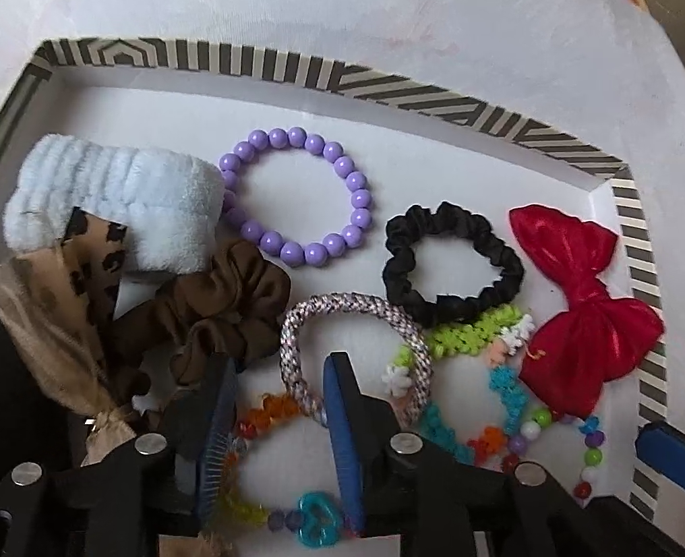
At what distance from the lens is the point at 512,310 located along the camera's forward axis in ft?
0.59

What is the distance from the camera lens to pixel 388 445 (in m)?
0.08

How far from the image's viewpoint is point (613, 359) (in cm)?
16.4

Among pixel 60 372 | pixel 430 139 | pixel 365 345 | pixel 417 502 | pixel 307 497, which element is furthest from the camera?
pixel 430 139

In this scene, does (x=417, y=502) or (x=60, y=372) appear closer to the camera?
(x=417, y=502)

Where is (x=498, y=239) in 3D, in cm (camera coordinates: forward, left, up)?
(18.6, -7.4, 1.8)

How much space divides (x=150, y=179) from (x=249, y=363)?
0.07 m

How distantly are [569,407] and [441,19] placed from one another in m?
0.21

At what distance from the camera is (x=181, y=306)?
0.13 metres

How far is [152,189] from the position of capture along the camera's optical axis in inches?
4.97

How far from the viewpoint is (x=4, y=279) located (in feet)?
0.30

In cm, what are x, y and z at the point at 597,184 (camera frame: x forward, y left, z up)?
(22.1, -16.2, 5.5)

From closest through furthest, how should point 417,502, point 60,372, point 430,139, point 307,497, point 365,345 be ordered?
point 417,502
point 60,372
point 307,497
point 365,345
point 430,139

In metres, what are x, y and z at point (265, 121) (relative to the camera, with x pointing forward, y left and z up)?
(0.186, 0.035, 0.076)

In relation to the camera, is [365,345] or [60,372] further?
[365,345]

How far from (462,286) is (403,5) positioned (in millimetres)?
159

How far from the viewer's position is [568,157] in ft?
0.67

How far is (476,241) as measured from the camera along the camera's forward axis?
7.41 inches

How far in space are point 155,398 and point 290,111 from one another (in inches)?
5.70

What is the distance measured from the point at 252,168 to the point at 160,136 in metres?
0.05

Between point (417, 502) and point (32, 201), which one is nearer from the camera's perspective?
point (417, 502)

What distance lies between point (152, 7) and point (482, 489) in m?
0.24

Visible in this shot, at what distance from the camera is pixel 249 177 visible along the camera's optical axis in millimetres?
176
